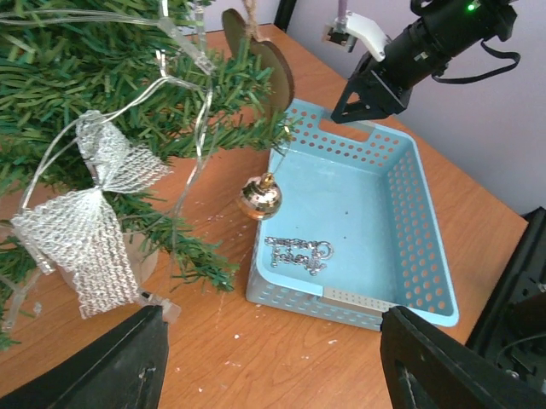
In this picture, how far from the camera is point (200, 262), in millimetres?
204 millimetres

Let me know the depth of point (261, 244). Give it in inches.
12.3 inches

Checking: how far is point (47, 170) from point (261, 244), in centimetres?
18.3 centimetres

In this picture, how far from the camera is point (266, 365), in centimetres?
32.8 centimetres

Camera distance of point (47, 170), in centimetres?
18.0 centimetres

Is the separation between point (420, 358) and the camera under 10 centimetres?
yes

